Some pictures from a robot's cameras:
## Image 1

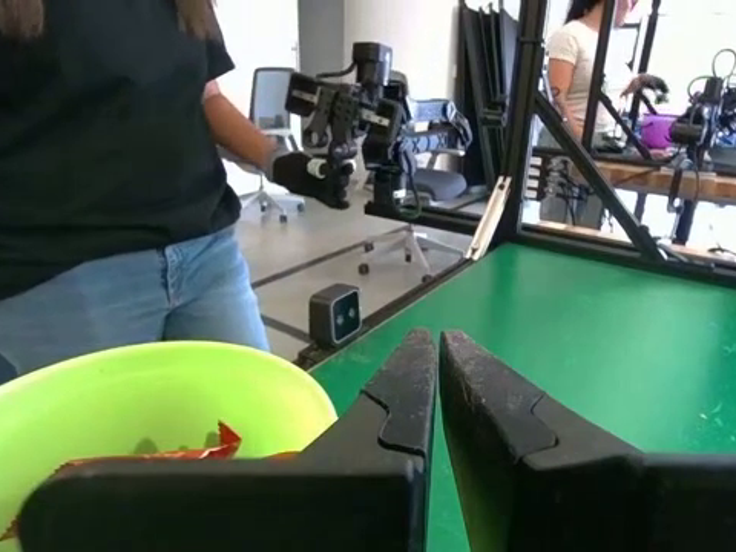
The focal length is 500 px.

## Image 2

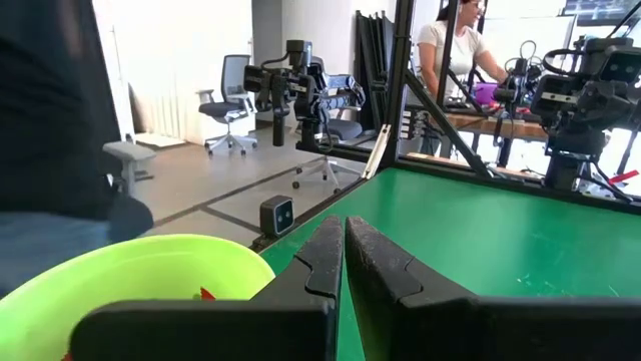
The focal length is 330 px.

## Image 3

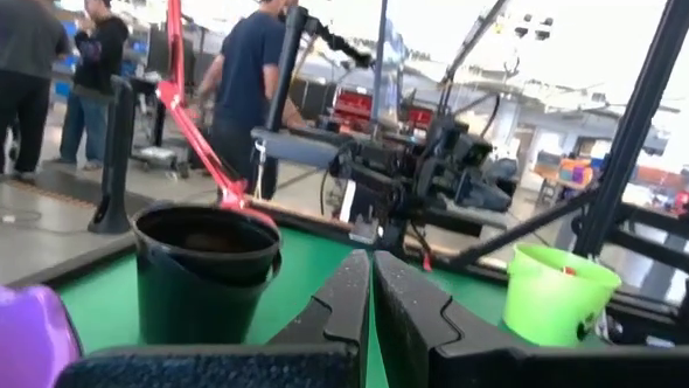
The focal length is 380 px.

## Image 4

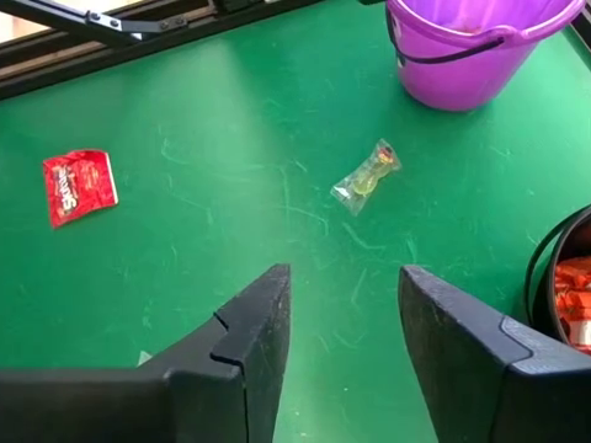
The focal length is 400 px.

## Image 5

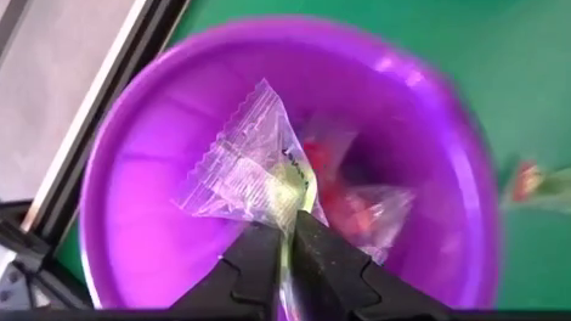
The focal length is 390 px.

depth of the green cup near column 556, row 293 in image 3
The camera is 518 mm from the green cup near column 556, row 293 in image 3.

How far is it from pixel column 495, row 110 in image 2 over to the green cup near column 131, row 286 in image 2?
Best guess: 1842 mm.

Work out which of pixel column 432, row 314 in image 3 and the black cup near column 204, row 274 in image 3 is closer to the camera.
The nearer one is pixel column 432, row 314 in image 3.

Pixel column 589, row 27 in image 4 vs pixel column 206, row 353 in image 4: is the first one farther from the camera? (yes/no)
yes

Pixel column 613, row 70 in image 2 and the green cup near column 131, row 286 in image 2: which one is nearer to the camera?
It looks like the green cup near column 131, row 286 in image 2 is nearer.

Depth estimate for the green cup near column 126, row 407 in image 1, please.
Its depth is about 245 mm.

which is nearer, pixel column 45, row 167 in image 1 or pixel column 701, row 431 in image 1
Pixel column 701, row 431 in image 1, it seems.

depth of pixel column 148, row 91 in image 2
Its depth is about 3838 mm.

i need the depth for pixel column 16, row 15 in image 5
That's 1313 mm.

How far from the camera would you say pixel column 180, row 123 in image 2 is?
Approximately 3847 mm.

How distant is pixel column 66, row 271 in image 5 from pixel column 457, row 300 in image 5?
Approximately 304 mm.

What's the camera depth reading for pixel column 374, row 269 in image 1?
Roughly 2980 mm.

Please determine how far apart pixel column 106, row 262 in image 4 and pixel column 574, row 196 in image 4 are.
It comes to 466 mm.

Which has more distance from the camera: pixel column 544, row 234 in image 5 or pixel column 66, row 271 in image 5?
Pixel column 66, row 271 in image 5 sits farther back.

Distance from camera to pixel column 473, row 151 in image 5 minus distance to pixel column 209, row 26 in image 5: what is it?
Something like -160 mm.

